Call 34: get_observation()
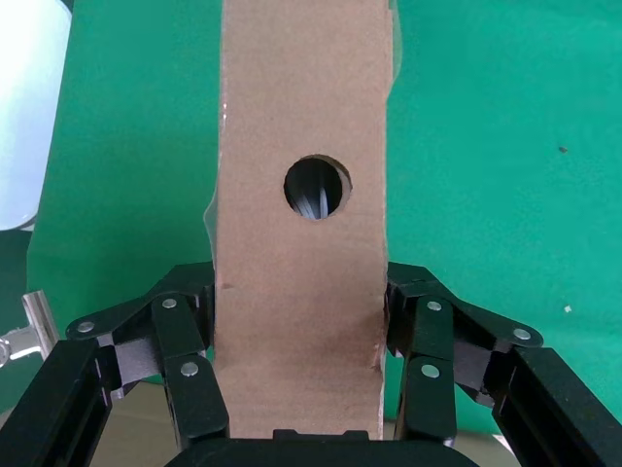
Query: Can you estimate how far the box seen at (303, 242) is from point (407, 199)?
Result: Approx. 0.233 meters.
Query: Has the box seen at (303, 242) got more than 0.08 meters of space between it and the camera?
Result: Yes.
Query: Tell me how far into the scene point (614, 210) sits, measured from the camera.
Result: Approx. 0.350 meters.
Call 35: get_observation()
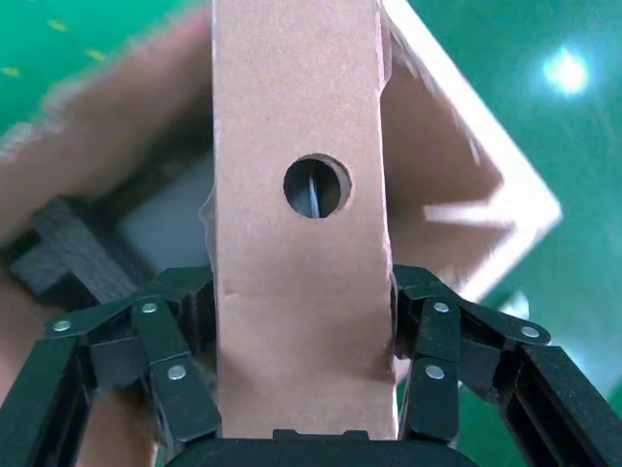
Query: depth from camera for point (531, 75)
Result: Approx. 0.551 meters.
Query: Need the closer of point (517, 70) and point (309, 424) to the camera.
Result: Point (309, 424).
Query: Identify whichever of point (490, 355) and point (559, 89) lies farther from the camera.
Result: Point (559, 89).
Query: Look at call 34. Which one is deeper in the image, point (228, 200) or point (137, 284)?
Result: Point (137, 284).
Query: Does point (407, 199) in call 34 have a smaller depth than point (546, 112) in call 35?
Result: Yes.
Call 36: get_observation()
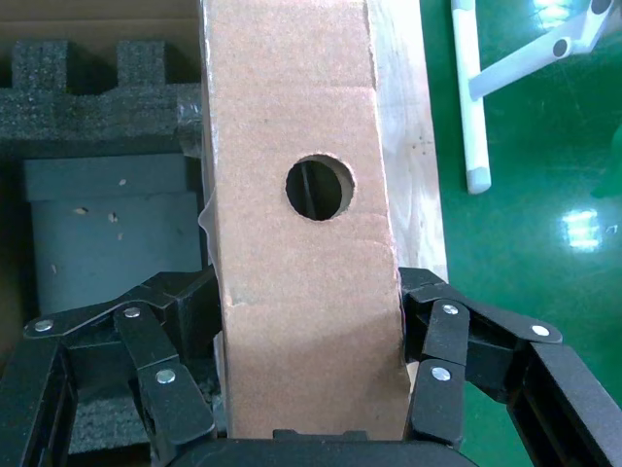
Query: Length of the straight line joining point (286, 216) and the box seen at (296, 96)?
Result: Approx. 0.034 meters.
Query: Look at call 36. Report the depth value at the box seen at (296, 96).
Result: Approx. 0.121 meters.
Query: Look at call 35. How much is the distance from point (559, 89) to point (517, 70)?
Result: Approx. 0.064 meters.
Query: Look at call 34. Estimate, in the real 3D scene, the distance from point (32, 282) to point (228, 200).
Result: Approx. 0.307 meters.
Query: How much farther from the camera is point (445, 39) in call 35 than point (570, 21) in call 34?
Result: 0.167 meters.
